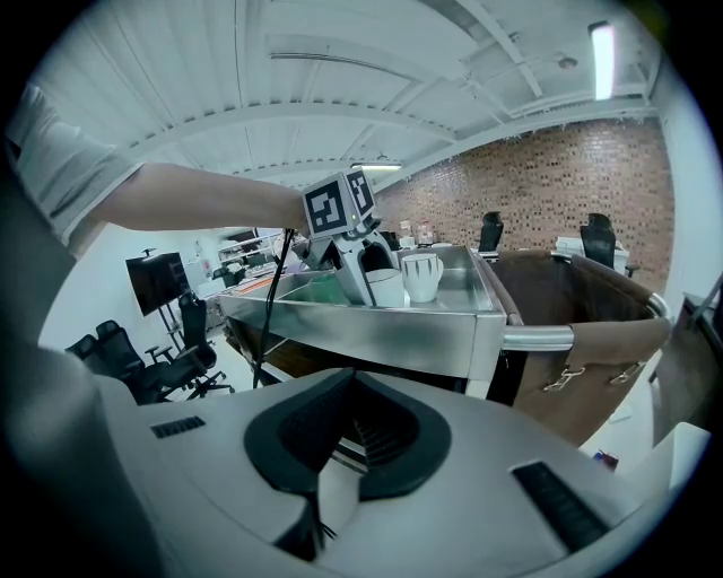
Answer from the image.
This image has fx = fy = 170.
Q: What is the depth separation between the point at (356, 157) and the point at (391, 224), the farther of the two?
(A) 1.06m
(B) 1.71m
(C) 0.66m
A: (B) 1.71m
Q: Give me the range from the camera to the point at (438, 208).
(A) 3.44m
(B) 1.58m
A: (A) 3.44m
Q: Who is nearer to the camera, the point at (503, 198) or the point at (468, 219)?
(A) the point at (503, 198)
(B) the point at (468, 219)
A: (A) the point at (503, 198)
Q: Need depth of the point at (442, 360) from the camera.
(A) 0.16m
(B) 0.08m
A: (A) 0.16m
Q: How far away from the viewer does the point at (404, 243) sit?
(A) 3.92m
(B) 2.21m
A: (A) 3.92m
